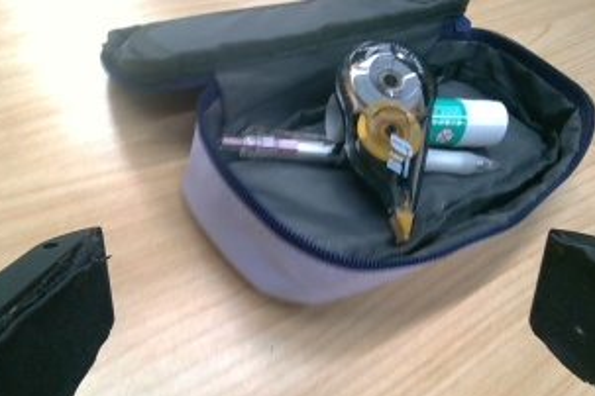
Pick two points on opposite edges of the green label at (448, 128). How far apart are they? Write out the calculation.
True span ≈ 2.5 cm
Edges: (448, 99), (448, 146)
Span in the image = 146 − 99 = 47 px
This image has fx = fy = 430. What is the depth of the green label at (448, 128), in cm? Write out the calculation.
Depth = focal length × true span ÷ span in the image = 430 × 2.5 ÷ 47 = 22.9 cm
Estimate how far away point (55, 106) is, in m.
0.23
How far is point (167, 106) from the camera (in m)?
0.24
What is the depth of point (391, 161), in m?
0.19
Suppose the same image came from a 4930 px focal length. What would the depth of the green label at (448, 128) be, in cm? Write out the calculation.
Depth = focal length × true span ÷ span in the image = 4930 × 2.5 ÷ 47 = 262.2 cm
